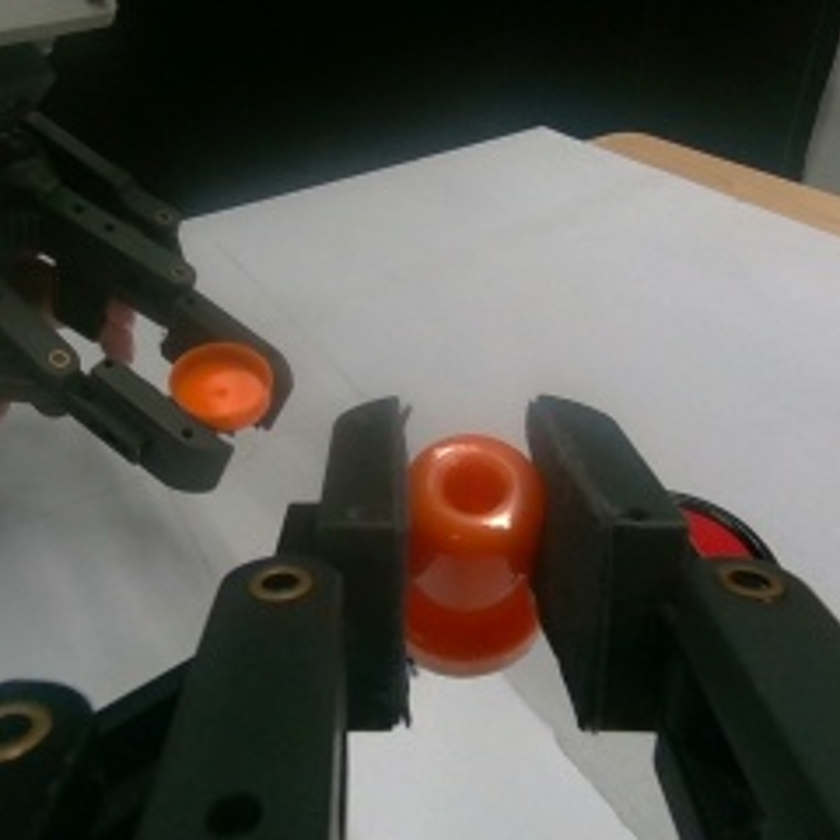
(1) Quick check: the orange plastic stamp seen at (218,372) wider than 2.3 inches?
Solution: no
